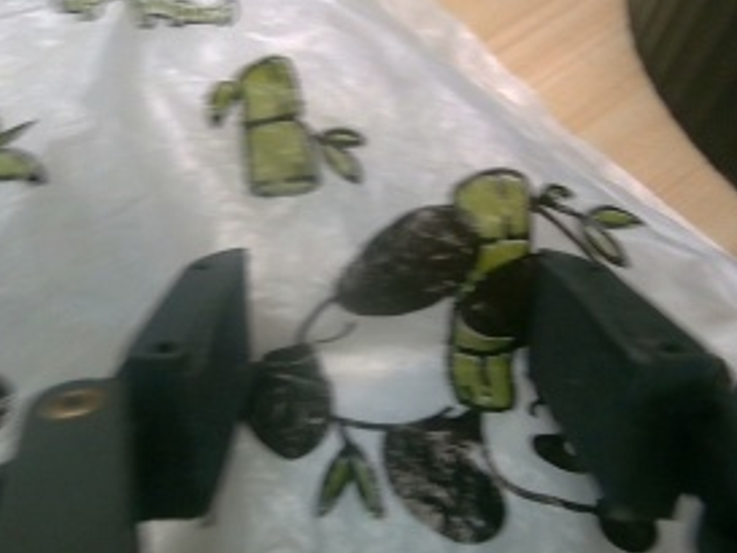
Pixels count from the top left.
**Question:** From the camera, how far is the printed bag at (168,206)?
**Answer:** 11 centimeters

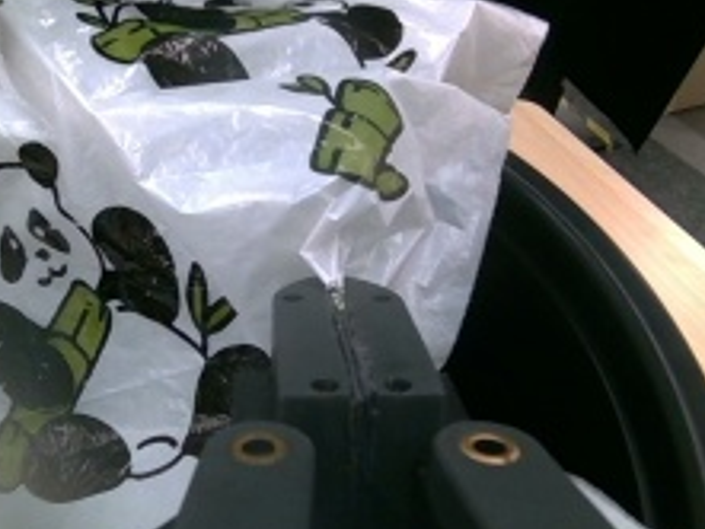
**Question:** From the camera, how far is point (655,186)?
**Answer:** 177 centimeters

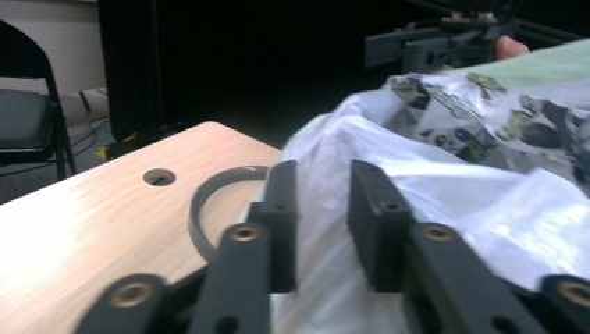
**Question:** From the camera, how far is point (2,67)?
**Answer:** 73 centimeters

